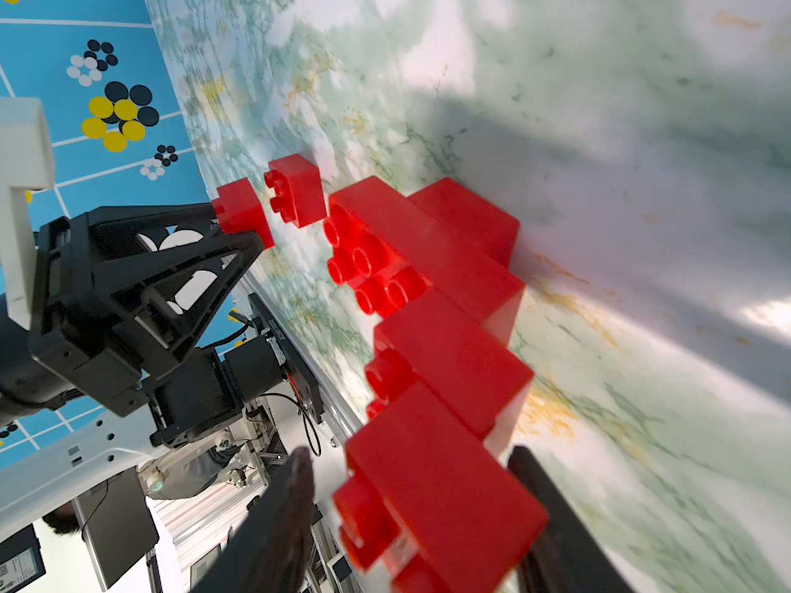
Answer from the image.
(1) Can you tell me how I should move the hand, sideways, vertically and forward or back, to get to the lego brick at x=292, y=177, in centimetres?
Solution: 6.0 centimeters left, 1.5 centimeters up and 15.0 centimeters forward.
